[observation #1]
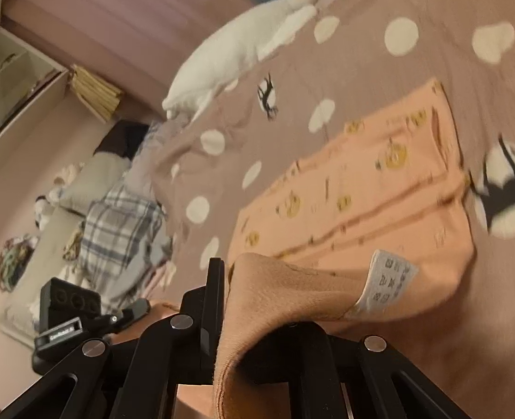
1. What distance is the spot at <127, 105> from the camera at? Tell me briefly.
Roughly 65.8 inches.
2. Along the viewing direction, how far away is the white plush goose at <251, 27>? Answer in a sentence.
The depth is 26.3 inches.
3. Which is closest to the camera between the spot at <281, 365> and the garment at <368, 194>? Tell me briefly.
The spot at <281, 365>, by the look of it.
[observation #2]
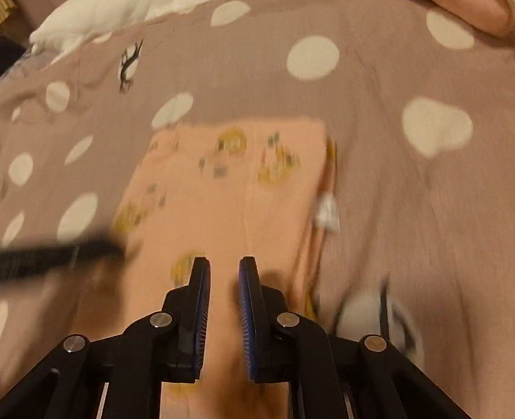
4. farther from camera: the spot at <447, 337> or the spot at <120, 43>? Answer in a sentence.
The spot at <120, 43> lies farther out.
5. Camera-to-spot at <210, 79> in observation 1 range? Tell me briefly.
About 28.6 inches.
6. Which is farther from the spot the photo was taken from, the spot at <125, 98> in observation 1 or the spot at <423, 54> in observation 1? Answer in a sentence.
The spot at <125, 98> in observation 1 is further away.
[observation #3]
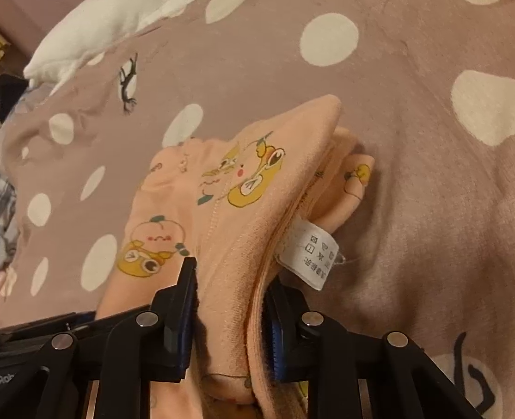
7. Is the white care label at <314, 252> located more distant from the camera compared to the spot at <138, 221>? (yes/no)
No.
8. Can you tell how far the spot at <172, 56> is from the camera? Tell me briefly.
About 13.6 inches from the camera.
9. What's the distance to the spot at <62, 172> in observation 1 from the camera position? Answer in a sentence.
That's 54.4 inches.
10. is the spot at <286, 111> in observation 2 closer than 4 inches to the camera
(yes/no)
No.
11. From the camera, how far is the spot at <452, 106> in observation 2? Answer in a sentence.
It's about 7.7 inches away.
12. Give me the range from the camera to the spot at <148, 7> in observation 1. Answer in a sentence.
It's about 44.3 inches away.
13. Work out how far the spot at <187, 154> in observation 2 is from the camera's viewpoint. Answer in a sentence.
Its depth is about 9.4 inches.
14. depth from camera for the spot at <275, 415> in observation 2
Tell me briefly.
4.2 inches or so.
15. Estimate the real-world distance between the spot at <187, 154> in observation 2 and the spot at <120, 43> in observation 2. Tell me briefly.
Estimated: 15.4 inches.
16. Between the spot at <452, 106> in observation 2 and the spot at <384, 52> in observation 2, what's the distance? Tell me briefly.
Approximately 4.5 inches.
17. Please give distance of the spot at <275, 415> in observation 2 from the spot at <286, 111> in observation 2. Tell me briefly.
Estimated: 10.0 inches.
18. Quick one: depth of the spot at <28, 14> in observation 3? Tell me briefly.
Approximately 32.5 inches.
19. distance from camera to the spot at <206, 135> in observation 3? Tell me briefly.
Close to 11.2 inches.
